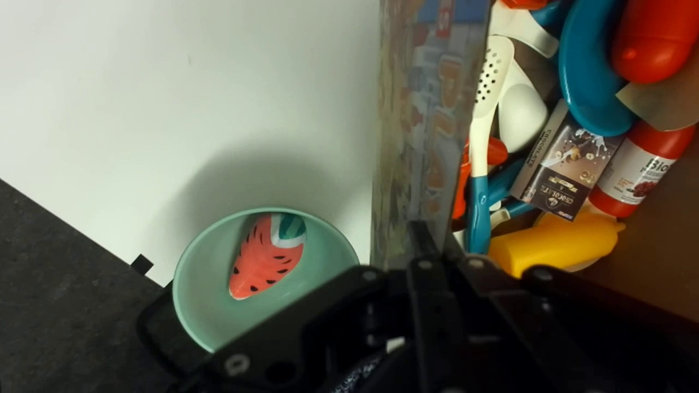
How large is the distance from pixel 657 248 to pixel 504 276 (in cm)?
22.7

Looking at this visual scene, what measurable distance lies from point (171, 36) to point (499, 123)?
287 millimetres

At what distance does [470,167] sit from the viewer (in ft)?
0.944

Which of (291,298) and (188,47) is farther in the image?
(291,298)

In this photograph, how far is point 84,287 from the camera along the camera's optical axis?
1221 millimetres

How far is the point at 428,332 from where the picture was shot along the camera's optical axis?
8.9cm

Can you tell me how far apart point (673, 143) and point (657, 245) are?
2.82 inches

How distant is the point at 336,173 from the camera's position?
0.425m

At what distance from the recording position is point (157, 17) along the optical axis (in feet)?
1.130

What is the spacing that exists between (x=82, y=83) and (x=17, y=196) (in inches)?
39.09

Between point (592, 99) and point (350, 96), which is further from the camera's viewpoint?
point (350, 96)

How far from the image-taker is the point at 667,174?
0.273 meters

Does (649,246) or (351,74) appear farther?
(351,74)

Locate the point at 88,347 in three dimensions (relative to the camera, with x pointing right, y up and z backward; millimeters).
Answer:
(-854, -489, -1301)

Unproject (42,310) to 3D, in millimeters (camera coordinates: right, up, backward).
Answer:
(-941, -348, -1223)

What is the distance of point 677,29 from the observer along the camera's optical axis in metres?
0.226

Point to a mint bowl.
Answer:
(333, 267)

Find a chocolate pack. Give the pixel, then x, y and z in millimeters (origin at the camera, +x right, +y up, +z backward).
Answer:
[565, 164], at (150, 23, -281)

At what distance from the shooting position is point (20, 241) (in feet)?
3.711
